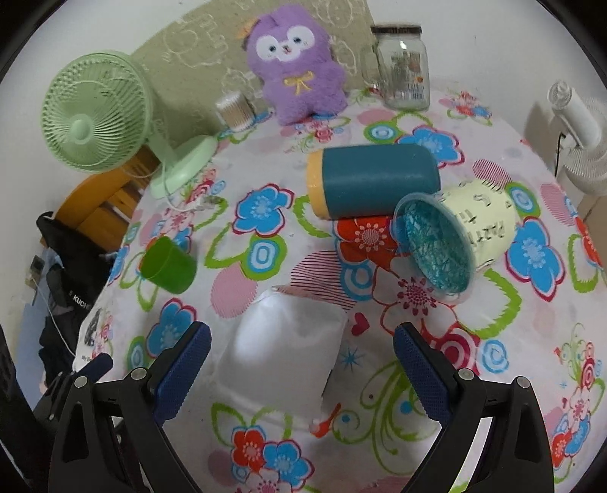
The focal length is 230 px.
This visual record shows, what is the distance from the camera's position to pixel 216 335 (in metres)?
0.197

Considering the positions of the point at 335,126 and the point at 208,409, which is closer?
the point at 208,409

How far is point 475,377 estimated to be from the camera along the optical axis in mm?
61

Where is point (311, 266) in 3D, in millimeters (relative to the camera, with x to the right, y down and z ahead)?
(9, 6, 200)

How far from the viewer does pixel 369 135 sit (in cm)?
26.8

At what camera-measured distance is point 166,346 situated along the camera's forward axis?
208 mm

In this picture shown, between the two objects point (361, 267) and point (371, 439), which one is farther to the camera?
point (361, 267)

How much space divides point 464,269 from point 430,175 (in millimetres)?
76

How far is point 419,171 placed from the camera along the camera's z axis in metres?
0.154

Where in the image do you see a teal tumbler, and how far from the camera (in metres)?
(371, 180), 0.166 metres

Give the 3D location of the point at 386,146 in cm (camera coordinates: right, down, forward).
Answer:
(7.1, -9.5, 17.0)

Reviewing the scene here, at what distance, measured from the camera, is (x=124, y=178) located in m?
0.459

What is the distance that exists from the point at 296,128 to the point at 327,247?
237mm

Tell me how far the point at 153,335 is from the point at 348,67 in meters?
0.529

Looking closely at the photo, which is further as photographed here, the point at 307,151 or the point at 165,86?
the point at 165,86

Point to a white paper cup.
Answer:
(284, 353)

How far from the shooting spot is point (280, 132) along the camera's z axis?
1.115ft

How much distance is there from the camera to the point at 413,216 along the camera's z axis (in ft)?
0.512
